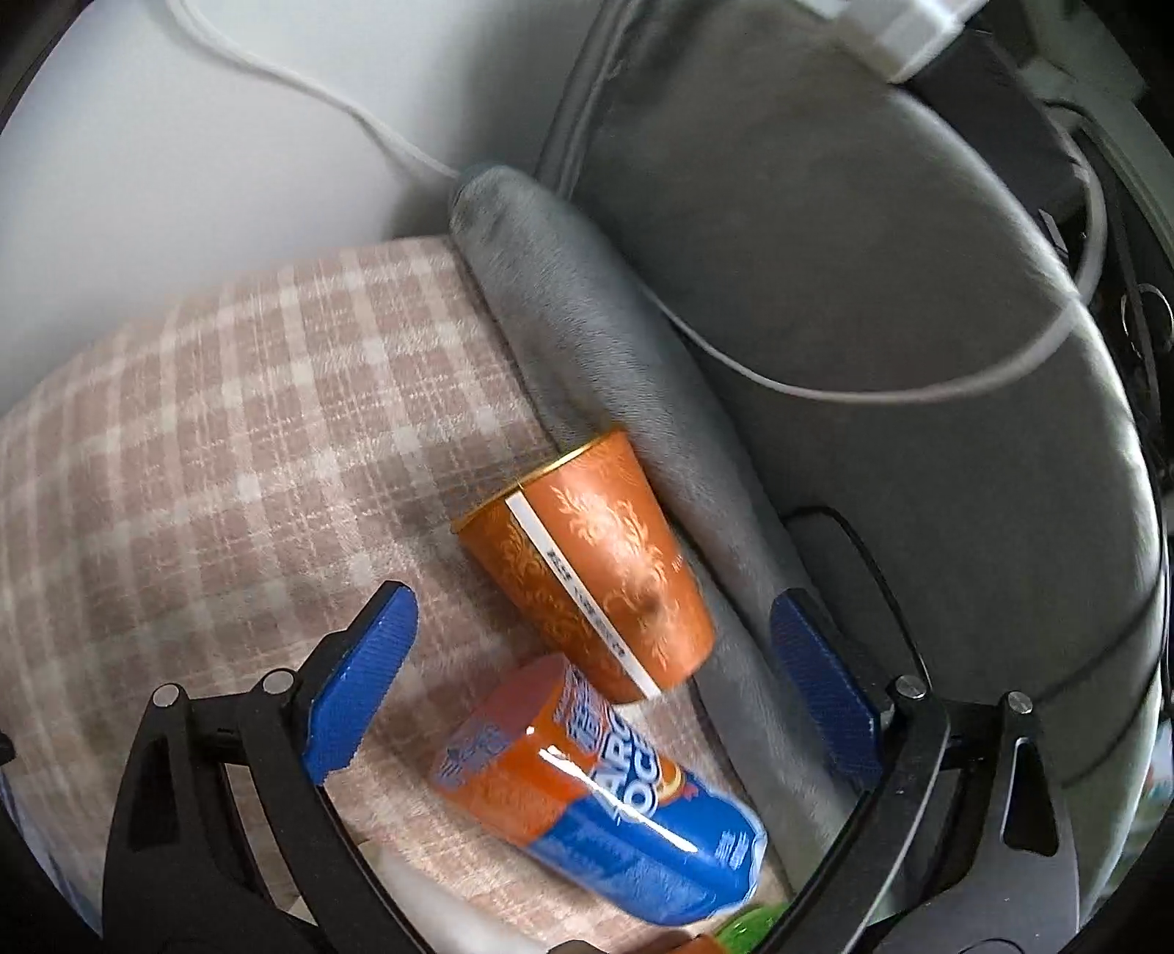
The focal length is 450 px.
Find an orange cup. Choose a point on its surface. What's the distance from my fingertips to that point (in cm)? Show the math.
Where the fingertips would meet: pixel (594, 589), depth ≈ 12.9 cm
Orange cup: pixel (577, 541), depth ≈ 12.5 cm
Ahead = object depth - fingertip depth = 12.5 - 12.9 = -0.4 cm
Right of the fingertips ≈ -0.5 cm
Down from the fingertips ≈ -1.5 cm
Distance = √(ahead² + right² + down²) = √((-0.4)² + (-0.5)² + (-1.5)²) = 1.6 cm
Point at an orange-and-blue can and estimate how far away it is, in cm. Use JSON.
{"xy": [548, 766], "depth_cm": 9.8}
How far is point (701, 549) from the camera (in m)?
0.17
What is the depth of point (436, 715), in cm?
14.5
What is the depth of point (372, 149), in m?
0.20
